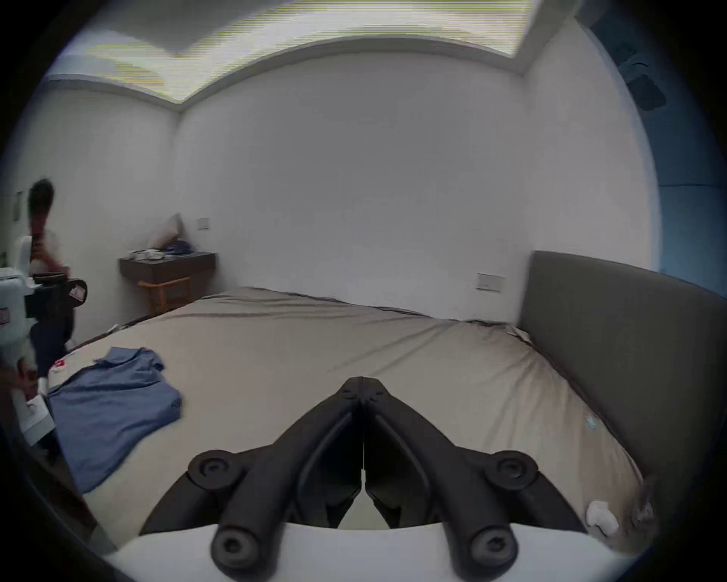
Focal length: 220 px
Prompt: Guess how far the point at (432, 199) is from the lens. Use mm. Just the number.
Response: 1117

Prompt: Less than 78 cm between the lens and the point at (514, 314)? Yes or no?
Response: No.

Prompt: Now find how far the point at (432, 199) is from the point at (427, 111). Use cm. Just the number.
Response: 58.3

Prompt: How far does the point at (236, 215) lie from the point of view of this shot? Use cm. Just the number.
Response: 137.5

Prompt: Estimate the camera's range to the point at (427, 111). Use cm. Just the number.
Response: 97.6

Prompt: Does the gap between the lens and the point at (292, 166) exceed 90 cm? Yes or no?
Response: Yes.

